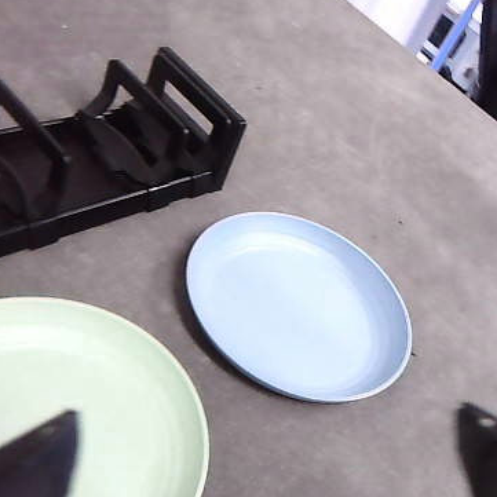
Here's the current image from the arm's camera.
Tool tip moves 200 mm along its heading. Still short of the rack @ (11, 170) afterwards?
Yes.
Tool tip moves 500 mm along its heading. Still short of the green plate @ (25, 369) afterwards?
No.
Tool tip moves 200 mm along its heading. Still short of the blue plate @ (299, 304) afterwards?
Yes.
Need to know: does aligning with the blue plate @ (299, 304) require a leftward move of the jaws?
No.
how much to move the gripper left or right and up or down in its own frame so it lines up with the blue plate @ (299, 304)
To line the gripper up with the blue plate @ (299, 304) in its own frame, it should move 26 mm right and 120 mm down.
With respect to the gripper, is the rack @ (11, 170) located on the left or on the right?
The answer is left.
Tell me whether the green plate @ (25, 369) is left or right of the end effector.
Looks like left.
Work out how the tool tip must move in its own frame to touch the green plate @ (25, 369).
It's 158 mm left, 112 mm down and 250 mm forward.
